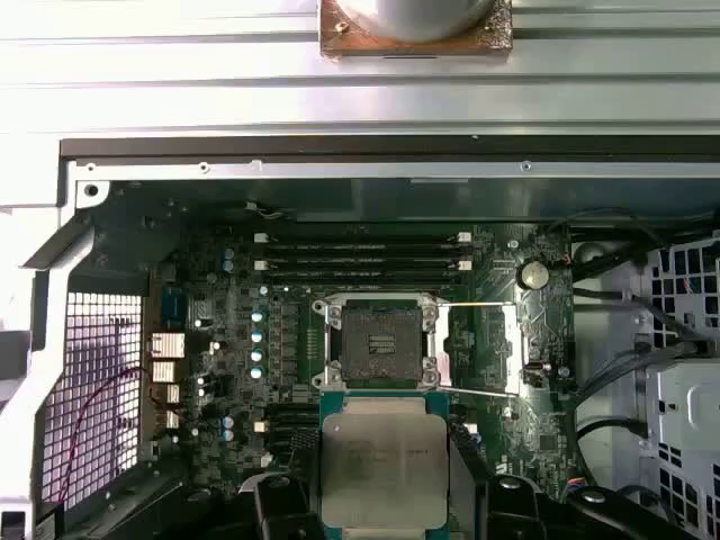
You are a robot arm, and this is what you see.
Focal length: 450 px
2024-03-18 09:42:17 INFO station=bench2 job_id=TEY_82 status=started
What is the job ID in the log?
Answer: The job ID is TEY_82.
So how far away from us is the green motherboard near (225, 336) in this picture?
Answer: The green motherboard near (225, 336) has a depth from the camera of 334 mm.
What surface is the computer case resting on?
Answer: A ridged, silvery metal surface.
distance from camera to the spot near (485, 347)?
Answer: The spot near (485, 347) appears at a camera distance of 330 mm.
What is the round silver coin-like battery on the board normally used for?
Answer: It keeps the computer's clock and settings powered when the machine is off.
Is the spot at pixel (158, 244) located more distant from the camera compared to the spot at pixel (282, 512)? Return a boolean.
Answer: True
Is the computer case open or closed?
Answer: The computer case is open, with its insides exposed.
